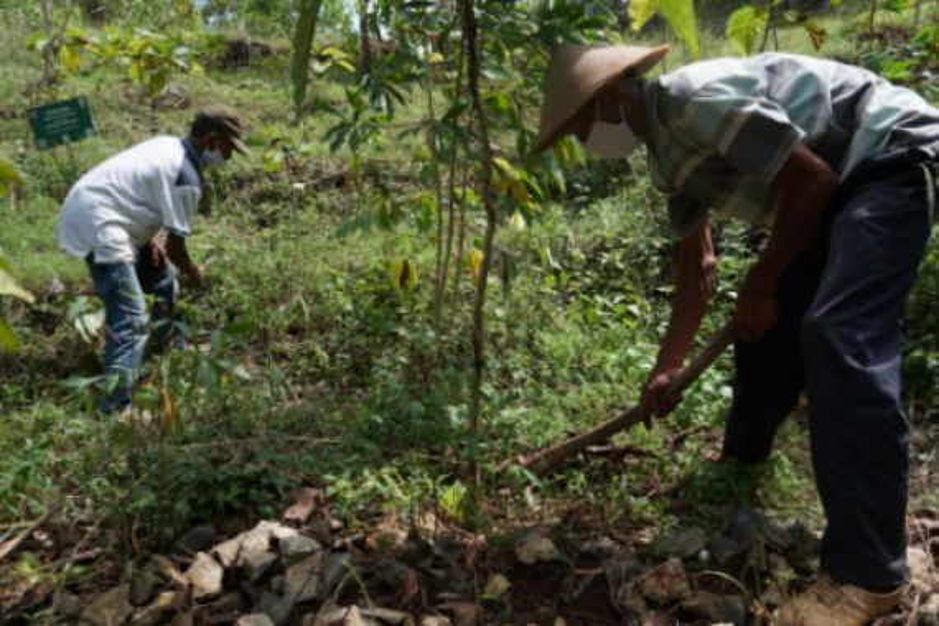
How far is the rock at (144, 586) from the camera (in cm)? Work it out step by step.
Edges: (142, 571), (142, 605)
Physical size: about 8.6 cm
Size in pixels = 605 - 571 = 34 px
Focal length: about 750 px
Depth = focal length * physical size / size in pixels = 750 * 8.6 / 34 = 189.7 cm
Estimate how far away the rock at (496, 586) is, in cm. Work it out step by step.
Edges: (503, 574), (491, 600)
Physical size: about 6.9 cm
Size in pixels = sqrt((503 - 491)^2 + (600 - 574)^2) = 29 px
Depth = focal length * physical size / size in pixels = 750 * 6.9 / 29 = 178.4 cm
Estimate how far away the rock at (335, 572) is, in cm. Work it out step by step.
Edges: (340, 552), (328, 592)
Physical size: about 10.7 cm
Size in pixels = sqrt((340 - 328)^2 + (592 - 552)^2) = 42 px
Depth = focal length * physical size / size in pixels = 750 * 10.7 / 42 = 191.1 cm
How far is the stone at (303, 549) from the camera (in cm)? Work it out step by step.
Edges: (282, 561), (321, 544)
Physical size: about 11.1 cm
Size in pixels = sqrt((321 - 282)^2 + (561 - 544)^2) = 43 px
Depth = focal length * physical size / size in pixels = 750 * 11.1 / 43 = 193.6 cm
